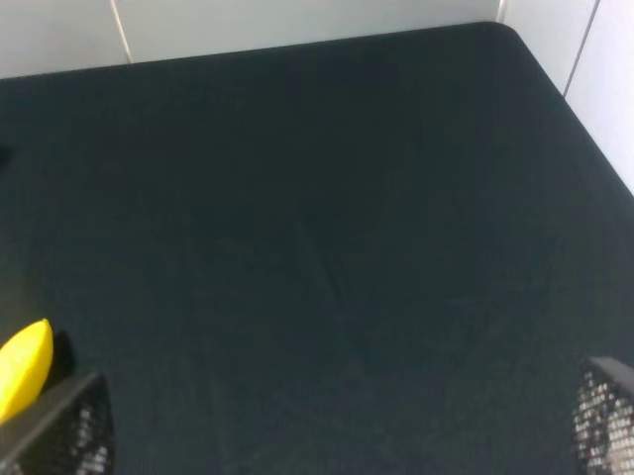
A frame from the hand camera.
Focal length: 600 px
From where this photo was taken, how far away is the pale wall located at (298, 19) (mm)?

Roughly 637 millimetres.

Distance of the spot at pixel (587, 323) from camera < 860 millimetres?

Yes.

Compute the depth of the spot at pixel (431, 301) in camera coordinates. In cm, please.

Roughly 43.4 centimetres.

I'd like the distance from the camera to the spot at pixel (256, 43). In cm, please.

Roughly 64.7 centimetres.

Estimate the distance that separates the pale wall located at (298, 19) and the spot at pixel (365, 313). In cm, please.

Roughly 35.6 centimetres.

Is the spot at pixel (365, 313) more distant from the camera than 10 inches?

Yes.

